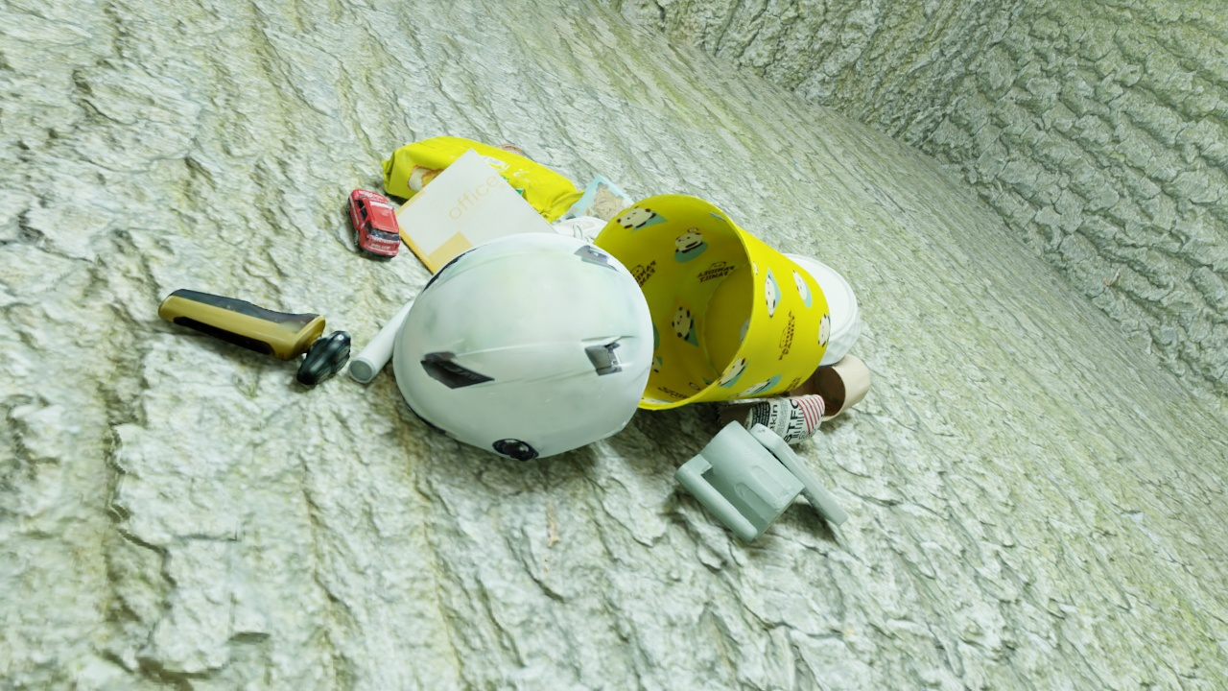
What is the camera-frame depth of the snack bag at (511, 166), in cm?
119.4
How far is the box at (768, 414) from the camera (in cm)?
111.0
